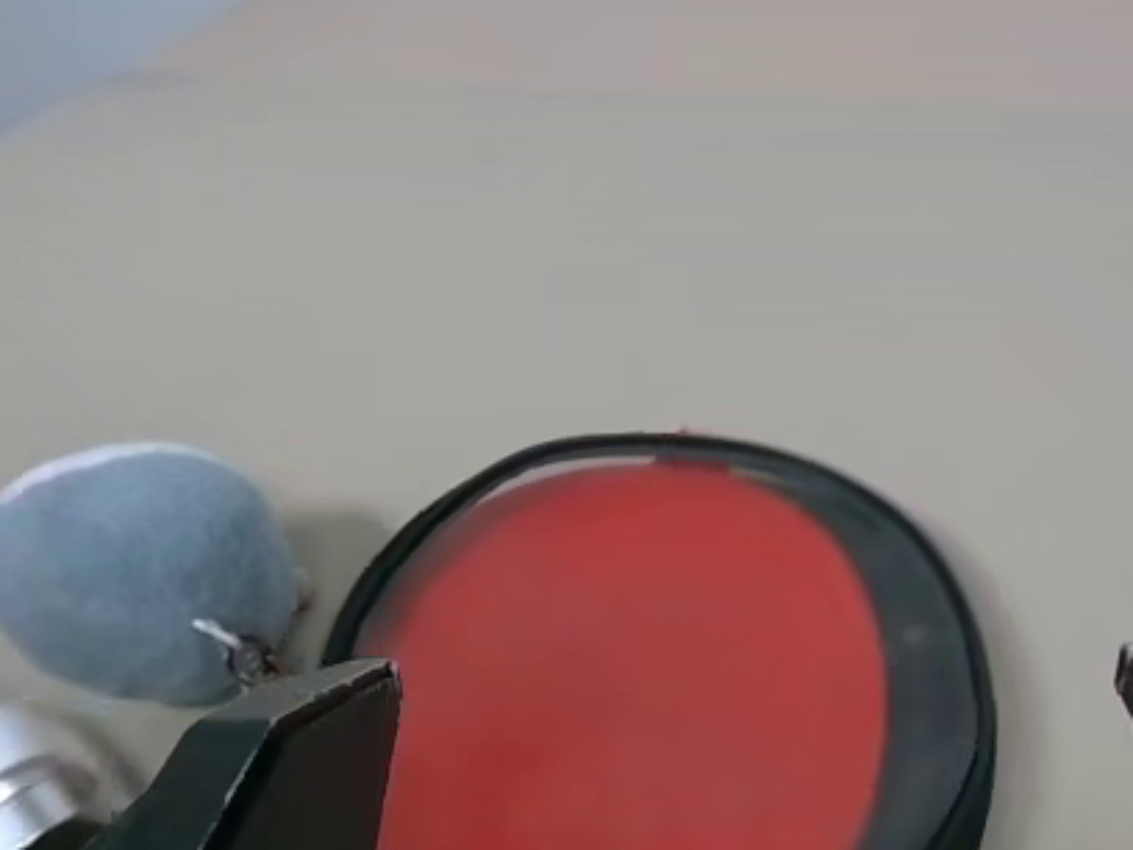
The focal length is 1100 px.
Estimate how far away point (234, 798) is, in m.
0.069
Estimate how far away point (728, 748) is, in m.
0.260
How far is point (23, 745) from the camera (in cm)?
21.0
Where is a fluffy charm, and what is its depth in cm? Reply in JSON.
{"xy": [134, 568], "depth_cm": 28.0}
